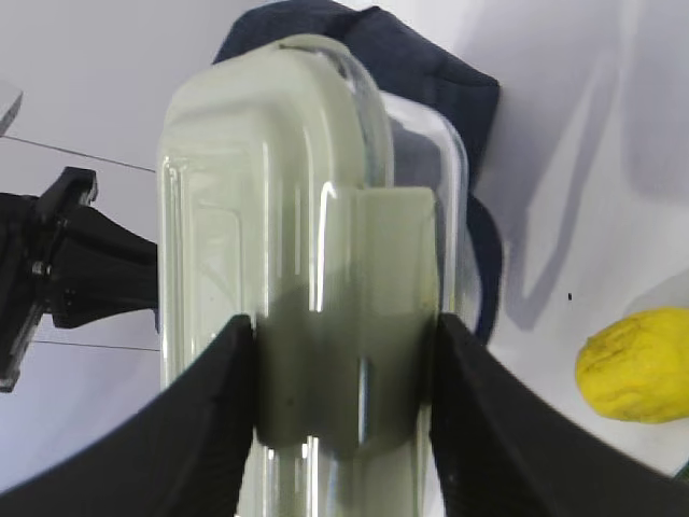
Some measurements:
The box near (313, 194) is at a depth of one hundred millimetres.
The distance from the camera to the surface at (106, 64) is eight hundred eighty-seven millimetres.
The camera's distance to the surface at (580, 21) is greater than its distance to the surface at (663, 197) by sixty-six millimetres.
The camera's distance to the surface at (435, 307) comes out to one hundred eight millimetres.
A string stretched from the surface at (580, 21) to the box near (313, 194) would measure three hundred nine millimetres.
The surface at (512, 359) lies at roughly three hundred thirty-eight millimetres from the camera.
